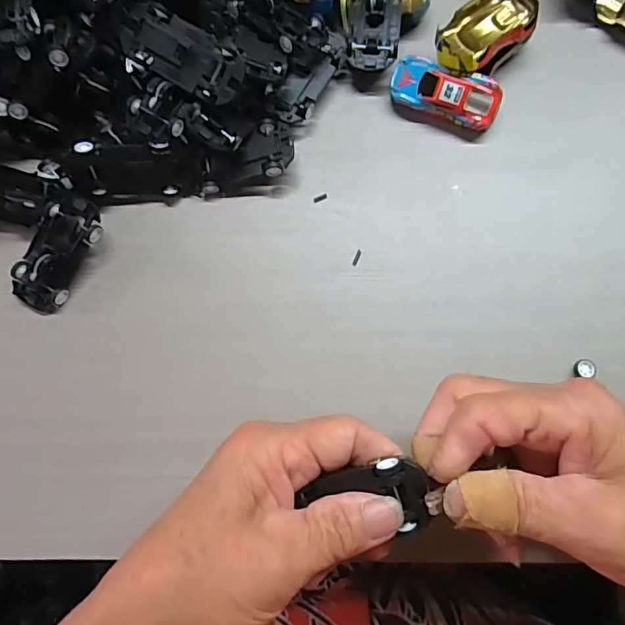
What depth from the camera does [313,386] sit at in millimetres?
266

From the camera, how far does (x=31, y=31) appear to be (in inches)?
10.80

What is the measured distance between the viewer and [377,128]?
30.5 centimetres

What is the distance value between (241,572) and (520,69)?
30.6 cm

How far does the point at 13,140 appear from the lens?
12.18 inches

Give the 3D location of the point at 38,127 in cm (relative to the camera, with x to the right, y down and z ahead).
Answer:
(-15.5, -10.5, 29.8)

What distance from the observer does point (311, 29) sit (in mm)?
293

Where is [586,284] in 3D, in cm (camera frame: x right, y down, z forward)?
(15.2, -1.6, 27.5)

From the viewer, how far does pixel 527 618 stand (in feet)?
0.951

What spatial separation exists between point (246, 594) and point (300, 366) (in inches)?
4.70

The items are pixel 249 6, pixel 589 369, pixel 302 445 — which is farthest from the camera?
pixel 249 6

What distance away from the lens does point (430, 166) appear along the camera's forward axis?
297 mm

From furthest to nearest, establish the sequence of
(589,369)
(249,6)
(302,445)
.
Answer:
(249,6) → (589,369) → (302,445)

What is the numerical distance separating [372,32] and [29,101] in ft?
0.644

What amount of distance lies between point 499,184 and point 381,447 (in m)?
0.170

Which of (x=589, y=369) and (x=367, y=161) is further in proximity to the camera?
(x=367, y=161)

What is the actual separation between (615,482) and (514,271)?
0.440 ft

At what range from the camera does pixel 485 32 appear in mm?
295

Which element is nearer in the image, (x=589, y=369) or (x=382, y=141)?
(x=589, y=369)

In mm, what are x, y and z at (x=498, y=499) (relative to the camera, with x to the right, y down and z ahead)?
(68, 69, 185)

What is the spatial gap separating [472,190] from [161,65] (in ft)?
0.595

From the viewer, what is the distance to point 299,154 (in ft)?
0.990

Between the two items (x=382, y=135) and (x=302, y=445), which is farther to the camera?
(x=382, y=135)
